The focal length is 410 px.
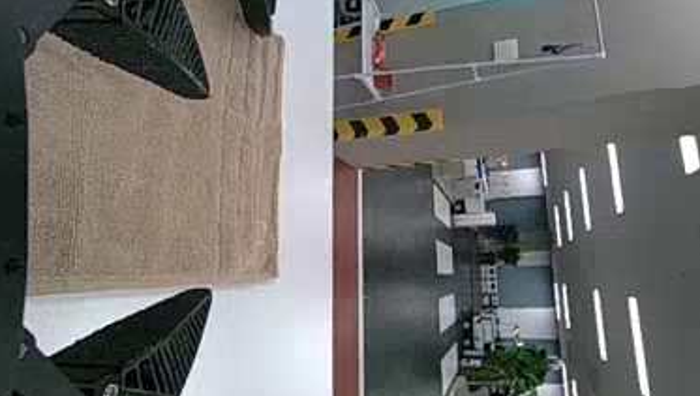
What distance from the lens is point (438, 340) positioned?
6.210 meters

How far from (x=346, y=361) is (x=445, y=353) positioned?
14.279 ft

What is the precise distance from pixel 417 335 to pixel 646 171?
10.864 feet

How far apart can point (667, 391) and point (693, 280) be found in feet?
5.522

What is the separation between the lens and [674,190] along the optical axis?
381.4cm

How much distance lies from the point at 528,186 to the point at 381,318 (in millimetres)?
12188

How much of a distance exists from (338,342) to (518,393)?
22.174 feet

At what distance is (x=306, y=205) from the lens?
62.2 cm

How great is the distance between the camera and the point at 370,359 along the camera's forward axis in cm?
336.4

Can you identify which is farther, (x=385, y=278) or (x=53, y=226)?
(x=385, y=278)

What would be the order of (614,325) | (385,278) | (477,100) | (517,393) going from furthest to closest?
(517,393) > (614,325) > (385,278) > (477,100)

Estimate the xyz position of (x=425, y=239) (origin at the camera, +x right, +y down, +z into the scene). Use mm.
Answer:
(1093, 598, 5886)

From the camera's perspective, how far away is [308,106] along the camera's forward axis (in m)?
0.651

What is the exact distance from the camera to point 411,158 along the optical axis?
2.880 metres

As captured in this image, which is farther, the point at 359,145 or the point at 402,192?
the point at 402,192

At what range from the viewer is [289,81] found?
23.70 inches

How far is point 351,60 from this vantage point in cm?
248.3

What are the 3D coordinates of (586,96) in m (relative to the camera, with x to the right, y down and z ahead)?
(1.169, -0.501, 1.945)

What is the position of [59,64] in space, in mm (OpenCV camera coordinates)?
(-201, -92, 287)

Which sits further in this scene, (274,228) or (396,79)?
(396,79)

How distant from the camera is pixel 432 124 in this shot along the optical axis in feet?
7.387

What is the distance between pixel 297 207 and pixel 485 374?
343.14 inches

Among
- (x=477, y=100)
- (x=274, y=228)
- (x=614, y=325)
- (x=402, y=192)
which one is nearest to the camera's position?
(x=274, y=228)
